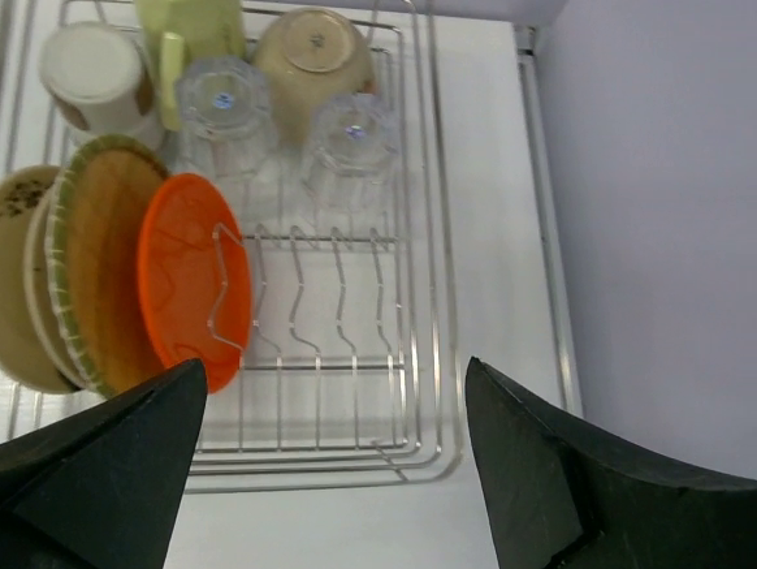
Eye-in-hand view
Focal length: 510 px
Exercise: find the lateral displacement from the fingertips to the woven yellow-brown plate at (100, 261). Left 13.9 cm
Compute the lateral displacement of the orange plate at (191, 279) from the center of the fingertips. Left 10.5 cm
Is the white-and-brown cup on the gripper's right or left side? Left
I need to center on the cream bowl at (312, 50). Shift left or right? Left
The pale yellow-green mug within 59 cm of the fingers' ends? True or false? True
Along the approach direction, how far is the orange plate at (191, 279) past the fingertips? 15.7 cm
Would a 10 cm advance of the TCP along its approach vector fall short of the white-and-brown cup? True or false? True
